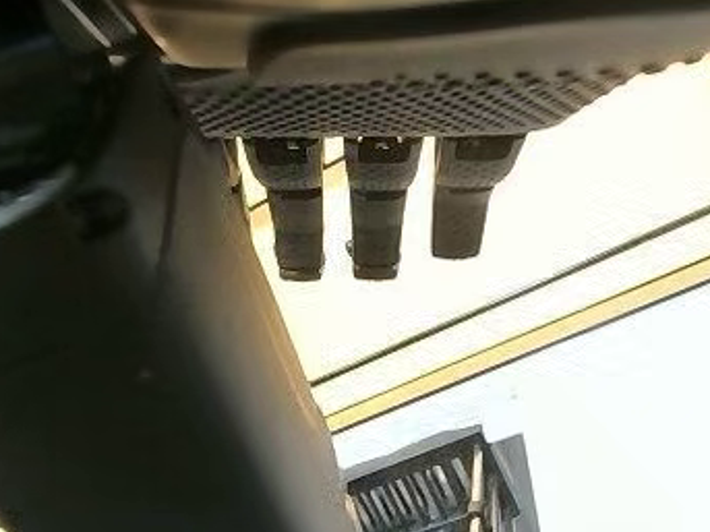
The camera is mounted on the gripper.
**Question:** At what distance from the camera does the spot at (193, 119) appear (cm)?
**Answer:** About 6.3 centimetres.

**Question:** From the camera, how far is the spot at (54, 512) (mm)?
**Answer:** About 57 millimetres.

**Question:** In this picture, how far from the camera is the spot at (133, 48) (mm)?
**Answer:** About 53 millimetres.

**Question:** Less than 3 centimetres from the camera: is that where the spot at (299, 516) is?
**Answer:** Nope.

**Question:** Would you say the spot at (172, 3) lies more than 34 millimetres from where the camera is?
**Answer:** Yep.

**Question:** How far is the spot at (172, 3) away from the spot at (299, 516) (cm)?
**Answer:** About 5.3 centimetres.

